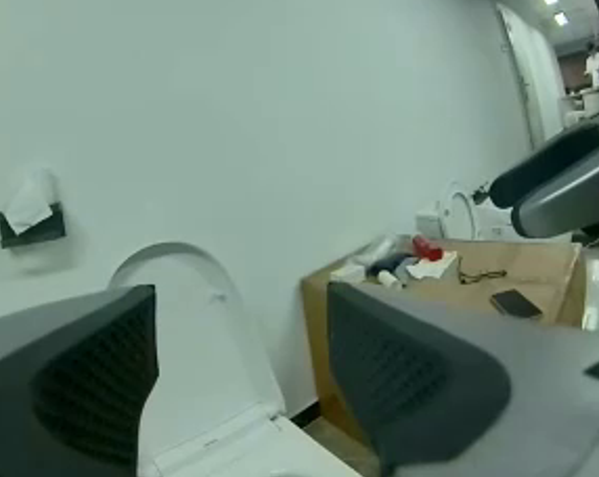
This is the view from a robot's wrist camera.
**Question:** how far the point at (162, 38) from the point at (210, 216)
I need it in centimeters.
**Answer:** 60.5 cm

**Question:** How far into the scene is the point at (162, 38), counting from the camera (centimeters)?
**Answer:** 78.6 cm

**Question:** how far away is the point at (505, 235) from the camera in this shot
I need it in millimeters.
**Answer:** 2029 mm

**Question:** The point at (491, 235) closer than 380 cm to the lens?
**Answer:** Yes

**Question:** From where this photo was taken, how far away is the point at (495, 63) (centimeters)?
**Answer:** 277.0 cm

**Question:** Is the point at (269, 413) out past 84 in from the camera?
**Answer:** No

